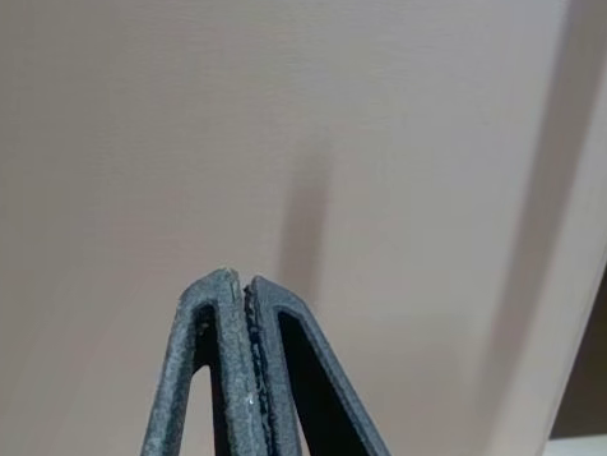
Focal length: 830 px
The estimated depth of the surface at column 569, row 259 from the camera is 65.0 cm.
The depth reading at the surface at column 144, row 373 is 60.1 cm.
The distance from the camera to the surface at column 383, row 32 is 51.4 cm.
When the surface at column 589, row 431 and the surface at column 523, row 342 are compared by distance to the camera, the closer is the surface at column 523, row 342.
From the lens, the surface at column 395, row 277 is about 61.8 cm away.
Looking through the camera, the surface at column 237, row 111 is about 51.5 cm away.
